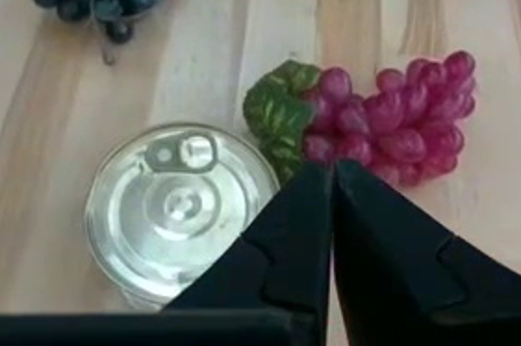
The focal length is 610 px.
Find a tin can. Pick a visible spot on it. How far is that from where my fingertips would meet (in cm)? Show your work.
Where the fingertips would meet: pixel (342, 192), depth ≈ 10.9 cm
Tin can: pixel (186, 184), depth ≈ 27.6 cm
Forward = object depth − fingertip depth = 27.6 − 10.9 = 16.7 cm
Right of the fingertips ≈ -5.5 cm
Down from the fingertips ≈ 2.5 cm
Total distance = √(forward² + right² + down²) = √(16.7² + (-5.5)² + 2.5²) = 17.8 cm
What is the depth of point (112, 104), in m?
0.341
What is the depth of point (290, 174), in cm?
30.7
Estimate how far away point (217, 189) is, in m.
0.277
